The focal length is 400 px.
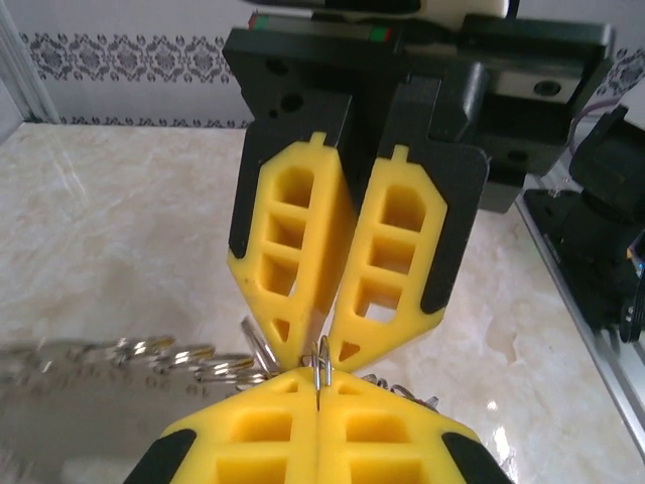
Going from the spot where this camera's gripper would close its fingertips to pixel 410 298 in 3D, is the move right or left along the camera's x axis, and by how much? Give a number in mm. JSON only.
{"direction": "right", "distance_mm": 22}

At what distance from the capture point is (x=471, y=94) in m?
0.092

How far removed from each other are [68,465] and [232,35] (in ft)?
0.998

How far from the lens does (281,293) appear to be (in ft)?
0.383

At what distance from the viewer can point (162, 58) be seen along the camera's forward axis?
0.612 metres

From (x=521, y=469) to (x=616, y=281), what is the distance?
0.218m

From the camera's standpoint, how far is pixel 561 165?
0.546 metres

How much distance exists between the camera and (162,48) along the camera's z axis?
1.978 feet

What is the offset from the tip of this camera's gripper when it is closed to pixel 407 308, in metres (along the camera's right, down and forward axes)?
(0.021, -0.019, 0.001)

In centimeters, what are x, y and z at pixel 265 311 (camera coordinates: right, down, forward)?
(-1.3, 1.8, 10.6)

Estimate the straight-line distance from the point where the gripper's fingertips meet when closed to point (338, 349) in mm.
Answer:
12

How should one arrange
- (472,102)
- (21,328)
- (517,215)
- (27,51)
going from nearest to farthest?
1. (472,102)
2. (21,328)
3. (517,215)
4. (27,51)

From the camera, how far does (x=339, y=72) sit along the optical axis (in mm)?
103

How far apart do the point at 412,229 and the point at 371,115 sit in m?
0.036

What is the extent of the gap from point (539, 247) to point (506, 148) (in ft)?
1.219

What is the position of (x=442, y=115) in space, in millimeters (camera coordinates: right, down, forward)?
(30, -30, 92)

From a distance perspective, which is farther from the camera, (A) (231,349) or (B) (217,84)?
(B) (217,84)

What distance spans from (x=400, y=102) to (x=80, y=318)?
0.371 meters

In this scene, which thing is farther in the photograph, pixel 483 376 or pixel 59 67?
pixel 59 67

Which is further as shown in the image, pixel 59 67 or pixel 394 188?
pixel 59 67

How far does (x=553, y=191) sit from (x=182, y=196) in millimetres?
463

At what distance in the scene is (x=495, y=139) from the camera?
114mm

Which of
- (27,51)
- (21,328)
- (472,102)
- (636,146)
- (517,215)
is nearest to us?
(472,102)

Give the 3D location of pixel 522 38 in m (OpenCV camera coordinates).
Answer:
(0.050, -0.050, 0.095)

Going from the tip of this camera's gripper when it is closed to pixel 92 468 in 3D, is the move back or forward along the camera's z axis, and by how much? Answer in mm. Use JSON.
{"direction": "forward", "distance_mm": 178}

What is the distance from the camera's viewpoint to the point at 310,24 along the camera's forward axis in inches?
4.32

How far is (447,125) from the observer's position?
0.092 metres
